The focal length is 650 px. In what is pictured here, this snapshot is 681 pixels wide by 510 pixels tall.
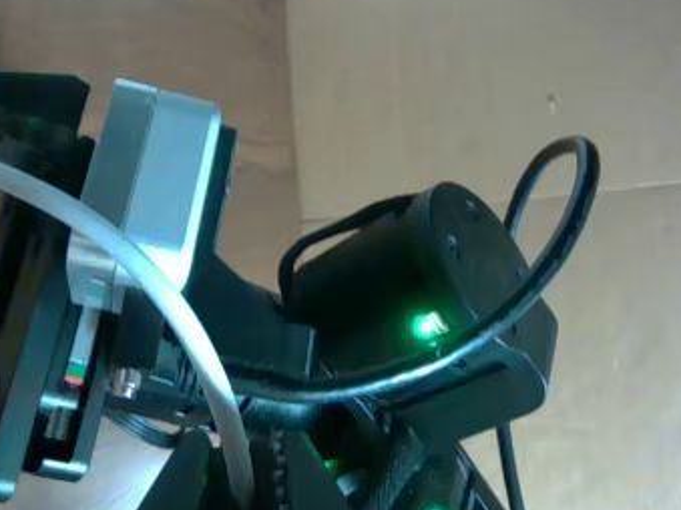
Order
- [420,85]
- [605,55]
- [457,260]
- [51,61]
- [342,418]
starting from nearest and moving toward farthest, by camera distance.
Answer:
[457,260]
[342,418]
[51,61]
[605,55]
[420,85]

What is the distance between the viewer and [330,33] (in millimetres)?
964

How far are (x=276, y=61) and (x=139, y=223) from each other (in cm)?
87.5

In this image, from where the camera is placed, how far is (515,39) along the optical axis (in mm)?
857

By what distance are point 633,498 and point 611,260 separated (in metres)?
0.282

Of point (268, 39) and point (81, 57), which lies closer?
point (81, 57)

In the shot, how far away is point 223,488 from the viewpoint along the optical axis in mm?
79

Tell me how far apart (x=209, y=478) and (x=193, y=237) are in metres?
0.058

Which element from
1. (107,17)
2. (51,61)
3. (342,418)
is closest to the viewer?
(342,418)

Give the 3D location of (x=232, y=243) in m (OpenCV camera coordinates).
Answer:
(-0.139, -0.014, 0.816)

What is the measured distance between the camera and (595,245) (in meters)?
0.840

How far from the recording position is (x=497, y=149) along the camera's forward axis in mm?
874

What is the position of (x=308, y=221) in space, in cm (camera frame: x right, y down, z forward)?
(-5.2, -5.0, 99.4)

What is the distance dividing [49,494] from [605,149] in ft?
2.349

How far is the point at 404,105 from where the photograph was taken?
92.0cm

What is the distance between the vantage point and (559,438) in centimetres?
85.9

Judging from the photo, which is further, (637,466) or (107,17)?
(637,466)

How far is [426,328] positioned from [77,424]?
3.95 inches

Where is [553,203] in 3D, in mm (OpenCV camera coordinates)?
(260, -64, 856)

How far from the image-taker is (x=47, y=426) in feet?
0.534

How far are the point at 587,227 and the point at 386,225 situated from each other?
27.57 inches

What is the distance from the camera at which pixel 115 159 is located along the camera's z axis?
0.124 metres

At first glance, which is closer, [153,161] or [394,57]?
[153,161]
